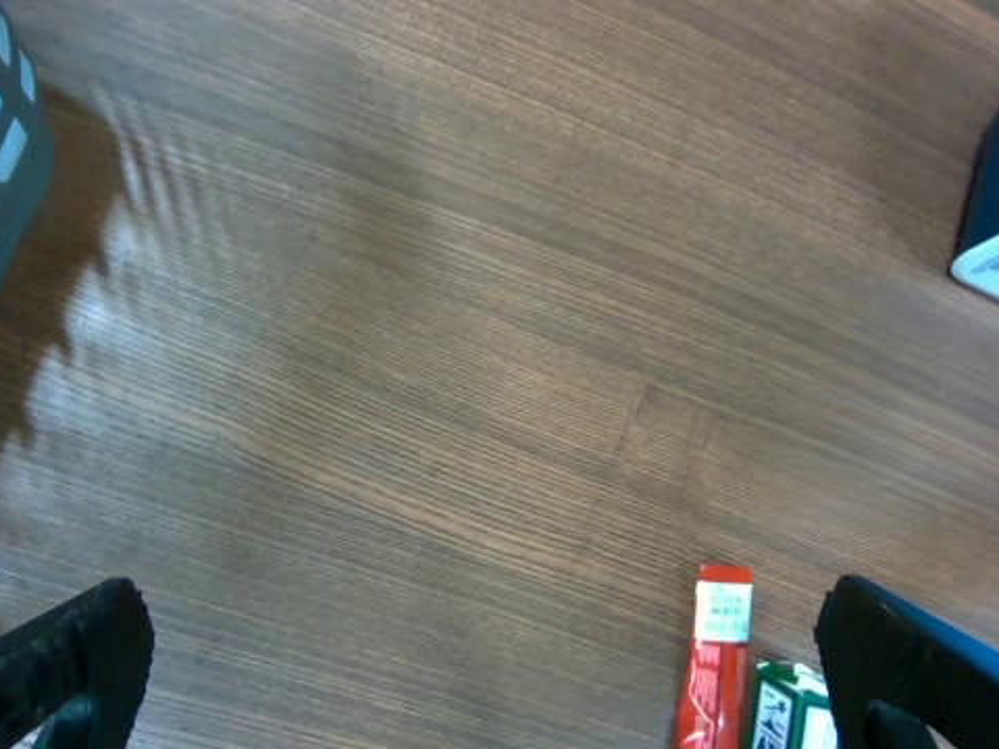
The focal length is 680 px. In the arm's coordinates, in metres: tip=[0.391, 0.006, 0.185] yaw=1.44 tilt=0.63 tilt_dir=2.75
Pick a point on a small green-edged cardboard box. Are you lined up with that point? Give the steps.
Small green-edged cardboard box: at (793, 720)
Going straight down, the gripper lands at: (400, 522)
Gap right in the picture: about 0.160 m
Gap up in the picture: about -0.078 m
Picture right, in the arm's axes = (cos(yaw), sin(yaw)) = (cos(1.44), sin(1.44)) = (0.130, 0.991)
Picture up, in the arm's axes = (-sin(yaw), cos(yaw)) = (-0.991, 0.130)
Move = gap right * picture right + gap up * picture up = 0.160 * (0.130, 0.991) + (-0.078) * (-0.991, 0.130) = (0.098, 0.148) m
Goal = tip + move = (0.391, 0.006) + (0.098, 0.148) = (0.489, 0.154) m
Distance to move = sqrt(0.098^2 + 0.148^2) = 0.178 m
Lined up (within 0.02 m)? 0.178 >= 0.02, so no
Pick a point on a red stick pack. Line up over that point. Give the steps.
Red stick pack: at (716, 673)
Going straight down, the gripper lands at: (400, 522)
Gap right in the picture: about 0.141 m
Gap up in the picture: about -0.066 m
Picture right, in the arm's axes = (cos(yaw), sin(yaw)) = (cos(1.44), sin(1.44)) = (0.130, 0.991)
Picture up, in the arm's axes = (-sin(yaw), cos(yaw)) = (-0.991, 0.130)
Move = gap right * picture right + gap up * picture up = 0.141 * (0.130, 0.991) + (-0.066) * (-0.991, 0.130) = (0.084, 0.131) m
Goal = tip + move = (0.391, 0.006) + (0.084, 0.131) = (0.475, 0.137) m
Distance to move = sqrt(0.084^2 + 0.131^2) = 0.156 m
Already lined up (within 0.02 m)? 0.156 >= 0.02, so no
